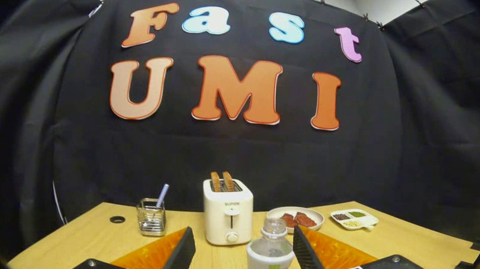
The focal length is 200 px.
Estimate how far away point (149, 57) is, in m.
0.673
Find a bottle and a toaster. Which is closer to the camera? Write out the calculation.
Bottle: at (270, 262), depth ≈ 15.8 cm
Toaster: at (227, 204), depth ≈ 40.5 cm
Comparison: 15.8 < 40.5
Closer to the camera: bottle
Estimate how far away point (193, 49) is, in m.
0.698
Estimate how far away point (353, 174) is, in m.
0.847
